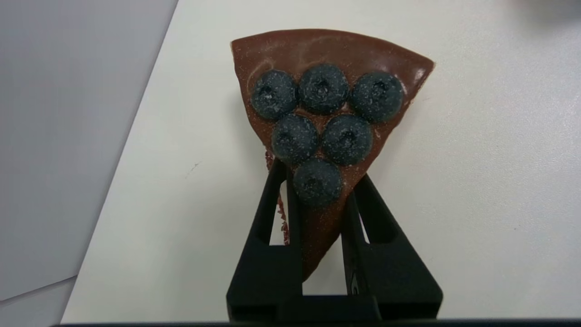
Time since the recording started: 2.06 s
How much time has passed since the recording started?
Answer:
2.06 seconds
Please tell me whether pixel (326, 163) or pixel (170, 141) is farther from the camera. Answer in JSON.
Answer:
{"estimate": "pixel (170, 141)"}
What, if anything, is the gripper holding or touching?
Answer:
It appears to be holding a brown wedge-shaped slice topped with round, dark berries.
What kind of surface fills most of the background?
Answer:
It is a plain, smooth, whitish surface.
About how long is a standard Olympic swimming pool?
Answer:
A standard Olympic swimming pool is 50 metres long.
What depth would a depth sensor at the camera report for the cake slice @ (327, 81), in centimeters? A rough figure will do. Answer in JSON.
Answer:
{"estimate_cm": 10}
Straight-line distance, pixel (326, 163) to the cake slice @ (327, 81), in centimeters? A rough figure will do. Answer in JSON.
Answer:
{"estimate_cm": 3}
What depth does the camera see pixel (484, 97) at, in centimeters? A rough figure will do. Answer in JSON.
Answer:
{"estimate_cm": 13}
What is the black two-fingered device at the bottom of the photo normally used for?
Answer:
Grasping and picking up objects.
